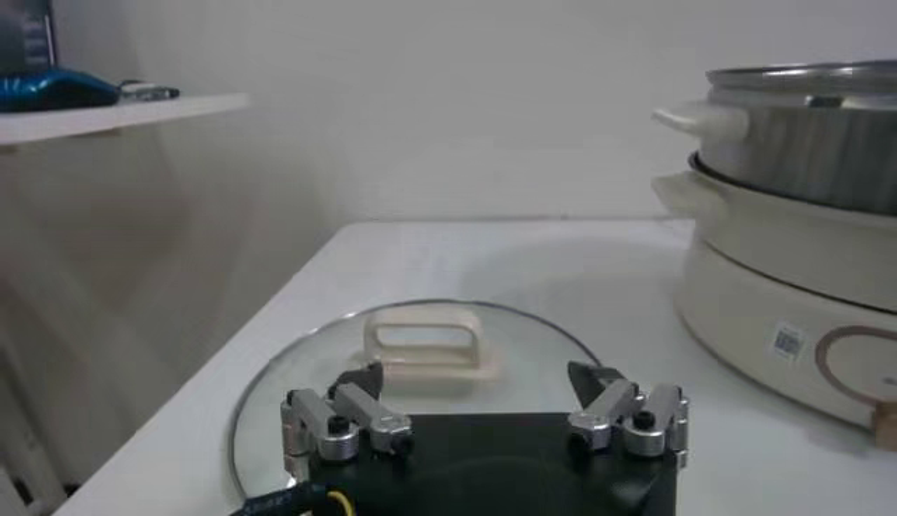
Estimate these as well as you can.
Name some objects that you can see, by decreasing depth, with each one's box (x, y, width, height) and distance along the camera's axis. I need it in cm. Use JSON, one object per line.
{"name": "white shelf", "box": [0, 94, 248, 52], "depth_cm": 58.6}
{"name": "blue object", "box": [0, 69, 119, 43], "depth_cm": 39.7}
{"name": "glass pot lid", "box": [228, 300, 370, 196], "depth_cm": 34.2}
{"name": "white electric cooker", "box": [653, 171, 244, 276], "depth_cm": 29.4}
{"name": "stainless steel steamer pot", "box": [655, 60, 242, 155], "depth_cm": 26.2}
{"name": "glass pot lid", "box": [706, 60, 191, 35], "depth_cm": 24.4}

